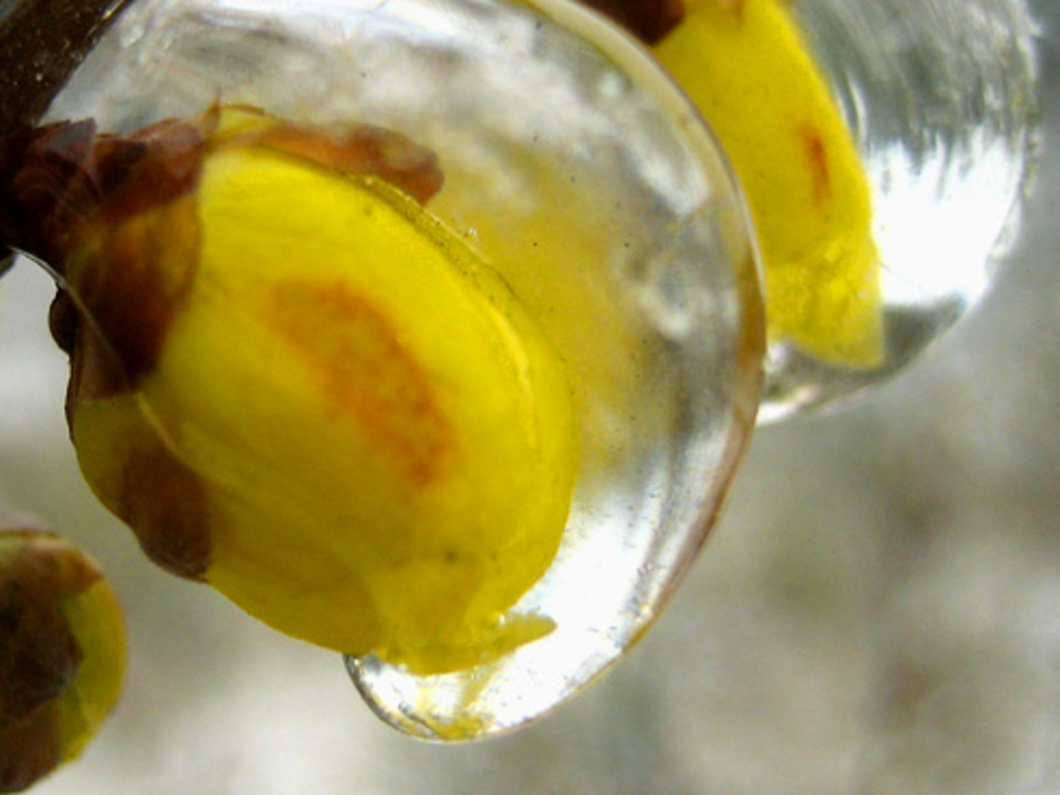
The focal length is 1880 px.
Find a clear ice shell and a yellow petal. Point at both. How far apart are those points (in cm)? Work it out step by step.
Clear ice shell: at (535, 214), depth ≈ 4.3 cm
Yellow petal: at (343, 421), depth ≈ 4.2 cm
Gap across the image ≈ 0.6 cm
Depth gap = 4.3 − 4.2 = 0.1 cm
Straight-line distance = √(gap across the image² + depth gap²) = √(0.6² + 0.1²) = 0.6 cm
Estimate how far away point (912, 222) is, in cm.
5.7
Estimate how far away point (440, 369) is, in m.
0.042
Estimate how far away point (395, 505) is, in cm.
4.3
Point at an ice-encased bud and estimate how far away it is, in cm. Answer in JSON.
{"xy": [401, 317], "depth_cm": 4.3}
